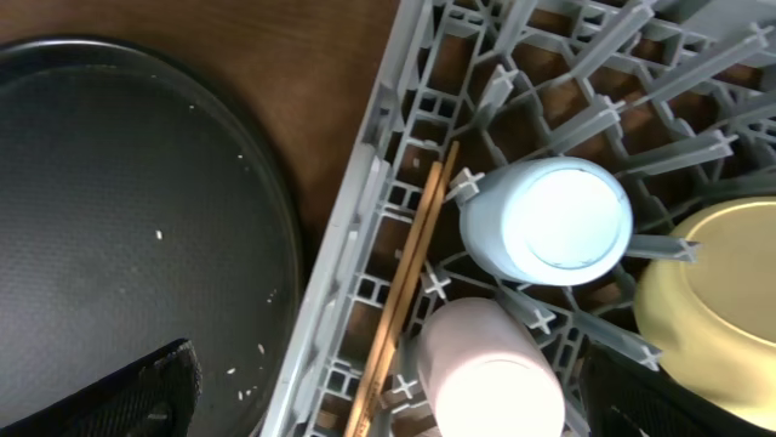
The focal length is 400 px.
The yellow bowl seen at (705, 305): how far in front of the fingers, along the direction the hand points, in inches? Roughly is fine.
Around 3 in to go.
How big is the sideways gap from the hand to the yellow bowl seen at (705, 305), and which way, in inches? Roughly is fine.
That's 6 in right.
